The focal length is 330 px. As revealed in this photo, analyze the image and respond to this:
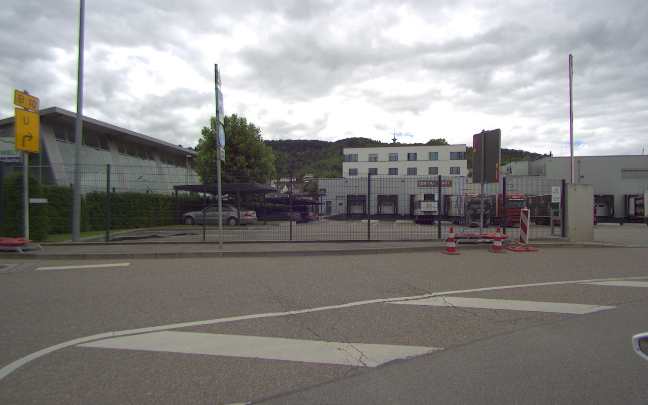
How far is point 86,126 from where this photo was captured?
34.6 metres

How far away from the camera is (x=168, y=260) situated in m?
7.22

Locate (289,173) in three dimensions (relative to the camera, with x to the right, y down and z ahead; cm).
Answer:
(-115, -93, 1021)

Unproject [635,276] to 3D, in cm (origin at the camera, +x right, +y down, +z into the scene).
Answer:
(652, 146, 701)

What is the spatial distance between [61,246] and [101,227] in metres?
8.47

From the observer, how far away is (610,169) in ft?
168

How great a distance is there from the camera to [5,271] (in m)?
5.84

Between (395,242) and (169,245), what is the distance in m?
6.09

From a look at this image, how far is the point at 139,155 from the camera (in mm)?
41350

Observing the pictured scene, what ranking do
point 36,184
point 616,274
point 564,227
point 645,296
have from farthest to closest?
point 564,227, point 36,184, point 616,274, point 645,296

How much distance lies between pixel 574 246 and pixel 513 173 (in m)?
48.8

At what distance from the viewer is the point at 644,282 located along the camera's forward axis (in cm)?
644

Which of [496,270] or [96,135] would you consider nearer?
[496,270]

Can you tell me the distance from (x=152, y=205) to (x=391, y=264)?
636 inches

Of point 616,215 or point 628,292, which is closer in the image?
point 628,292

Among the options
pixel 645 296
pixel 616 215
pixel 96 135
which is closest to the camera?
pixel 645 296

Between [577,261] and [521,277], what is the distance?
10.6ft

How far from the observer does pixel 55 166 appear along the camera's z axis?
1161 inches

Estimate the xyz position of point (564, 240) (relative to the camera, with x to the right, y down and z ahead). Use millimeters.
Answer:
(8246, 1190, 11504)

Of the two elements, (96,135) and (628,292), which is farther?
(96,135)

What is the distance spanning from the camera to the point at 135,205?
57.7 ft

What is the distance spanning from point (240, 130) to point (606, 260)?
24.4 m

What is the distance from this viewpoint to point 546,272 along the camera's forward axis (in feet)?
23.1
